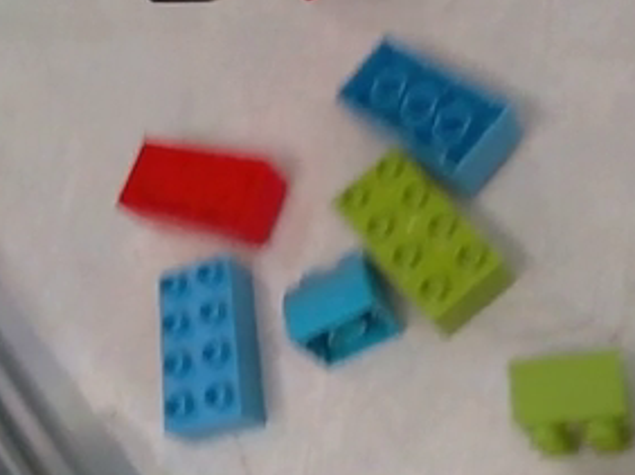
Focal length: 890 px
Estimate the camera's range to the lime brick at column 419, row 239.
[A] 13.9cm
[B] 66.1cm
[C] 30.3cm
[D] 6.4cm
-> C
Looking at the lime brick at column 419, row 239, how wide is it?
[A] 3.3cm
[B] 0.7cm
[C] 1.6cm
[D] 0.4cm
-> A
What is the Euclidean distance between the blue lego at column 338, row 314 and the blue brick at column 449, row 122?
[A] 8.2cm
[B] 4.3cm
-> A
